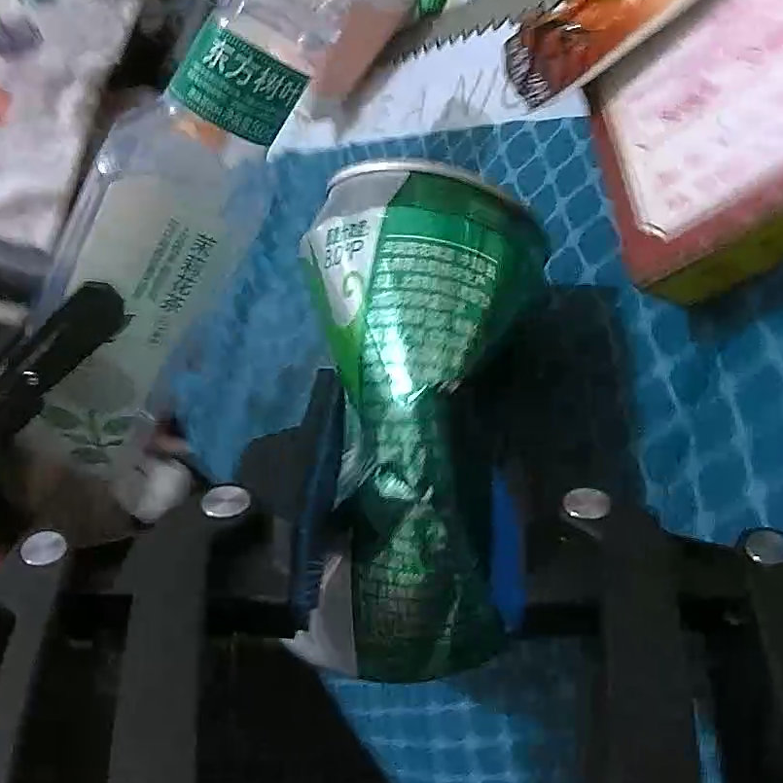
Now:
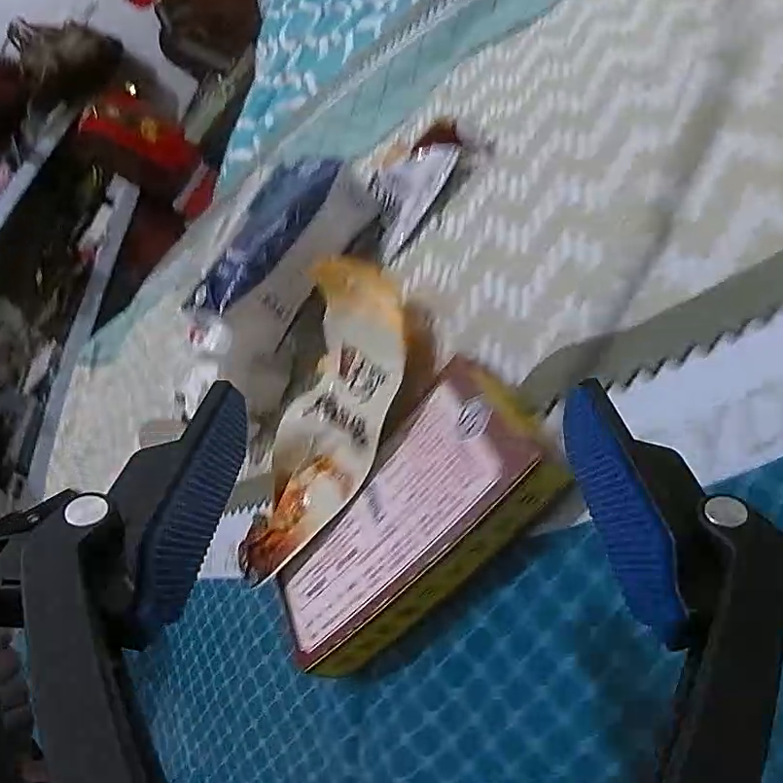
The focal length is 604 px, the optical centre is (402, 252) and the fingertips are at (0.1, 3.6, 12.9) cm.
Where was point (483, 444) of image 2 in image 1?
out of view
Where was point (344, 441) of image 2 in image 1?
out of view
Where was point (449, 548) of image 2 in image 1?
out of view
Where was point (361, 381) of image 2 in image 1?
out of view
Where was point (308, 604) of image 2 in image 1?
[668, 138]
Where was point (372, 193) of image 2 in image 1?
out of view
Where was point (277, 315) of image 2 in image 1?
out of view
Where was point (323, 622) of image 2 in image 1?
[707, 173]
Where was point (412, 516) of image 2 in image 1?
out of view
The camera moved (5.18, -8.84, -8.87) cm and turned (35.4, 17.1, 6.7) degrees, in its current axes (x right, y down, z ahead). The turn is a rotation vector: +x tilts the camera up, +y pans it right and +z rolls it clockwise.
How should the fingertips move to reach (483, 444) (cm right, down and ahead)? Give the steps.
In image 1: out of view, so can't triangulate
Depth ≈ 17.6 cm
Right of the camera ≈ 2.5 cm
Down from the camera ≈ 5.8 cm
Offset = (right, down, depth) − fingertips = (2.5, 5.8, 17.6) − (0.1, 3.6, 12.9) = (2.4, 2.2, 4.7) cm
Would closing now pinch that exact spot? no
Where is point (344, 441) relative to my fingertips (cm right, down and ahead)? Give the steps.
In image 1: out of view, so can't triangulate
Depth ≈ 22.4 cm
Right of the camera ≈ -2.2 cm
Down from the camera ≈ 7.3 cm
Offset = (right, down, depth) − fingertips = (-2.2, 7.3, 22.4) − (0.1, 3.6, 12.9) = (-2.3, 3.7, 9.5) cm
Would closing now pinch that exact spot? no
